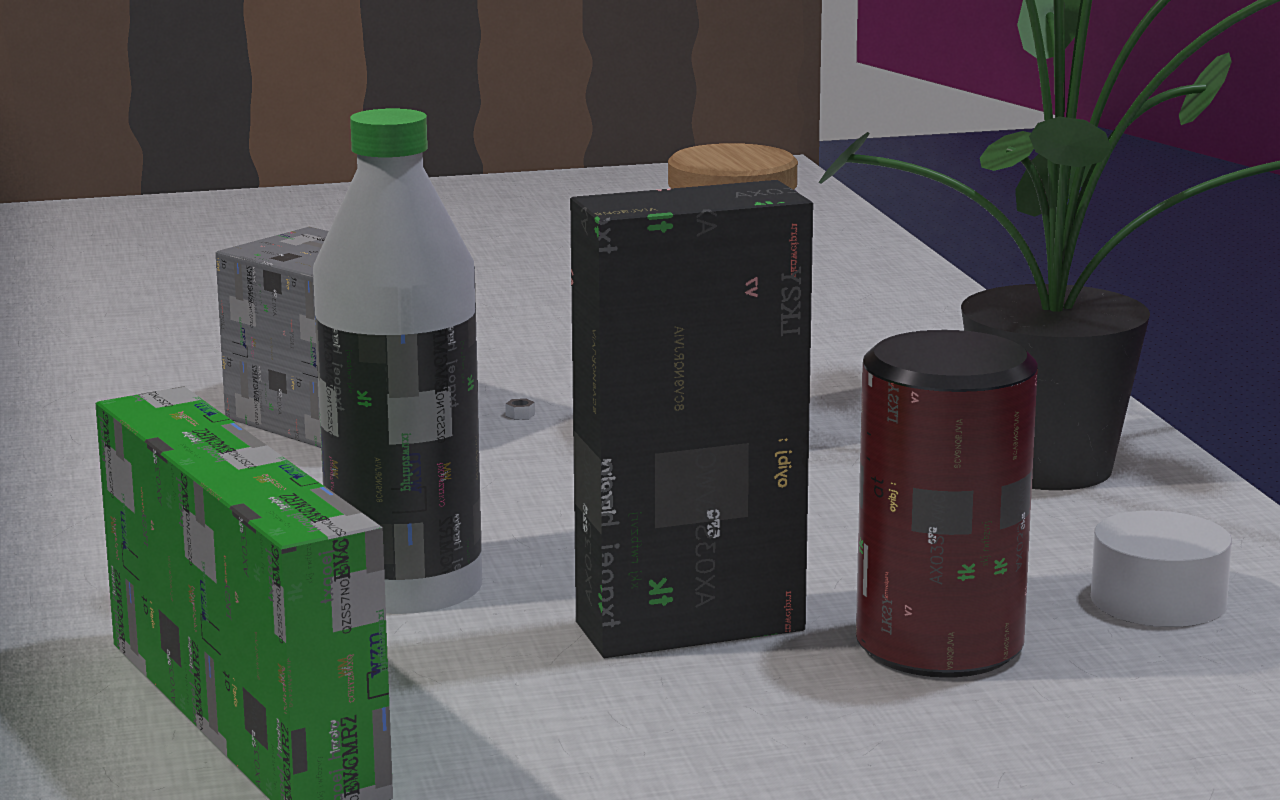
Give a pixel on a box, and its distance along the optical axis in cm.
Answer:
(690,414), 97.2 cm

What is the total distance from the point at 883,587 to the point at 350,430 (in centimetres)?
22.2

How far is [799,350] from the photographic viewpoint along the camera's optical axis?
3.211ft

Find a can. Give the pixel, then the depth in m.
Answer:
(945, 501), 0.949 m

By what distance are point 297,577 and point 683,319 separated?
7.83 inches

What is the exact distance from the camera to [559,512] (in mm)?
1144

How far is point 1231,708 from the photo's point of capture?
94.9 cm

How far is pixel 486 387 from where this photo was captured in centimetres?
131.5

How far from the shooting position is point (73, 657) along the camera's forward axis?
39.24 inches

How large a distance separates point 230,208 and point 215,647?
80.8 centimetres

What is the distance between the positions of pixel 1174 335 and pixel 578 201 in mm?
3606

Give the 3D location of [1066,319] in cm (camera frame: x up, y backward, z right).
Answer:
(3.7, -115.7, 19.4)

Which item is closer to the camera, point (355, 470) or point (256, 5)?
point (355, 470)

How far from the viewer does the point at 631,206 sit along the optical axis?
0.954 meters

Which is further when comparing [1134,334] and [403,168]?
[1134,334]

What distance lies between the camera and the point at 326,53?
1710mm

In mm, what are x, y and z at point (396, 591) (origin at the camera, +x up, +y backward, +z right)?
(-78, -1033, -99)

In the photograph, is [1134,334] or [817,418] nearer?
[1134,334]

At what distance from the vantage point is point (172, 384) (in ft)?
4.336
